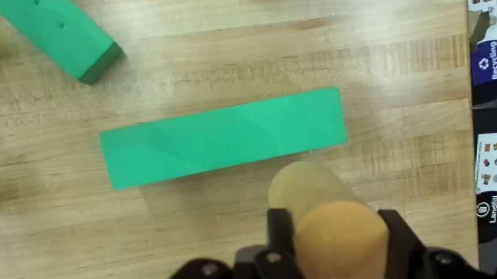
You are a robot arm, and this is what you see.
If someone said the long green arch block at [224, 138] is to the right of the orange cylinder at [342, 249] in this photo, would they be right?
no
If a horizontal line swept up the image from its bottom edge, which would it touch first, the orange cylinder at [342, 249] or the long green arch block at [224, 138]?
the orange cylinder
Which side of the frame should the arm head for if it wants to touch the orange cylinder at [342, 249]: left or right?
right
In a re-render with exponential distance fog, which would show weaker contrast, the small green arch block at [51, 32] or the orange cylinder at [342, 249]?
the small green arch block
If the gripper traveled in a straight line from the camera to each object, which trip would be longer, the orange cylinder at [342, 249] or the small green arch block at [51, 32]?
the small green arch block
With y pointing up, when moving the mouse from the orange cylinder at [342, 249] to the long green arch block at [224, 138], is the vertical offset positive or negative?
positive
